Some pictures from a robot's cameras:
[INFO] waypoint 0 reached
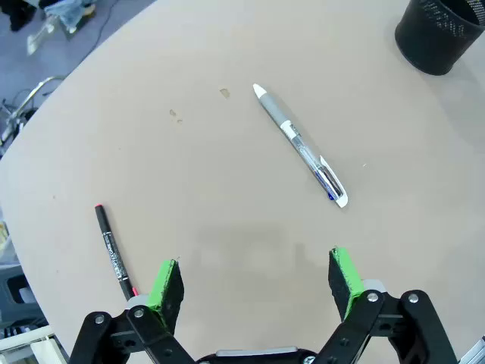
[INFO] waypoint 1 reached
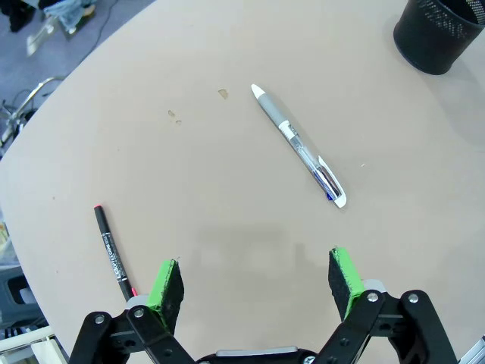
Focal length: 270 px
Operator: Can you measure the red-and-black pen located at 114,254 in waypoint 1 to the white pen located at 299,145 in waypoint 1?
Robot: Somewhere around 21.6 centimetres.
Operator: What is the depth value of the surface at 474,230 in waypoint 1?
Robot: About 20.9 centimetres.
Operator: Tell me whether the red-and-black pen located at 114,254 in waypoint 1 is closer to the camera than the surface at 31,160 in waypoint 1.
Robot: yes
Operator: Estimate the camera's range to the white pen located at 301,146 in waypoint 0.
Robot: Roughly 24.2 centimetres.
